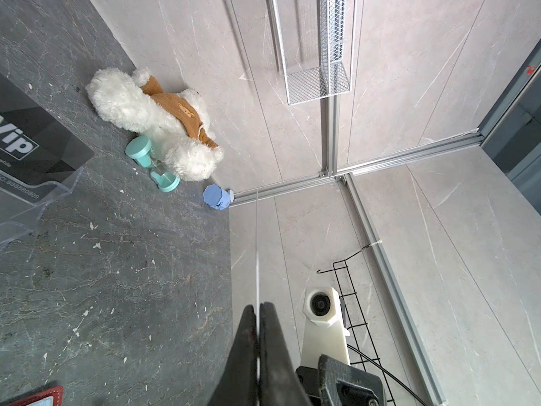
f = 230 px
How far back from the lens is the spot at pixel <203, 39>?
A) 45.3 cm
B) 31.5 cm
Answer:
A) 45.3 cm
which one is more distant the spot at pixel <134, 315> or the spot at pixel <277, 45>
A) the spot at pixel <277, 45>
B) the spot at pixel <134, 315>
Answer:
A) the spot at pixel <277, 45>
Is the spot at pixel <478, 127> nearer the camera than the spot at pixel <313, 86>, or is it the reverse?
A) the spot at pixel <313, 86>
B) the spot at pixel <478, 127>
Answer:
A) the spot at pixel <313, 86>
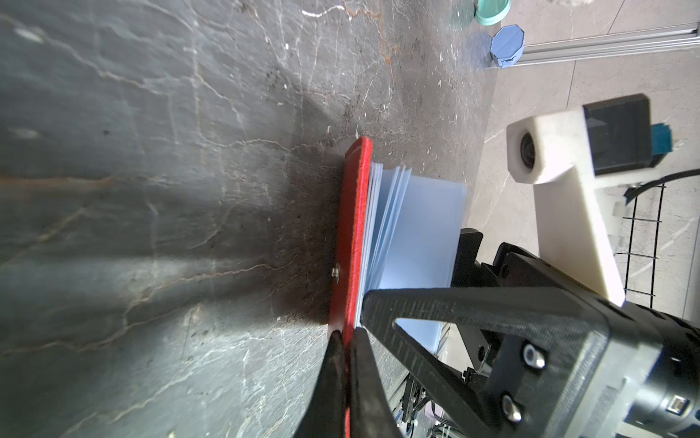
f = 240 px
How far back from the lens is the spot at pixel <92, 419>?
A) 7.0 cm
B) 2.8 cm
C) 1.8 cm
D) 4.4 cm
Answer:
A) 7.0 cm
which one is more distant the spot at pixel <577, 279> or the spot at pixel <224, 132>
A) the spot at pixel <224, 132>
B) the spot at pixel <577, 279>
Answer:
B) the spot at pixel <577, 279>
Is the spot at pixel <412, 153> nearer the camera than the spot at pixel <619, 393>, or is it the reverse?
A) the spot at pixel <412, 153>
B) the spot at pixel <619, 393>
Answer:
B) the spot at pixel <619, 393>
